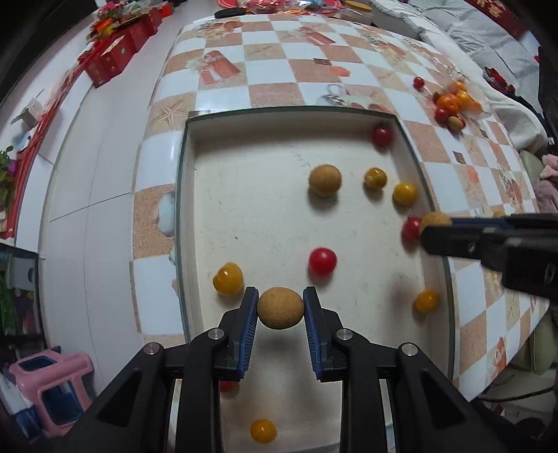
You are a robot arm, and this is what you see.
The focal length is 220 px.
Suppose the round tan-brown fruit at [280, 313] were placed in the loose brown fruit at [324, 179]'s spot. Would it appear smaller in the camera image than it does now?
yes
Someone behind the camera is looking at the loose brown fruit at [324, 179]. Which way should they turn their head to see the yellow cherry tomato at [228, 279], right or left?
left
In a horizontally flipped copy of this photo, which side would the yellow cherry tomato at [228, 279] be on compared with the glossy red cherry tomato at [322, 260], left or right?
right
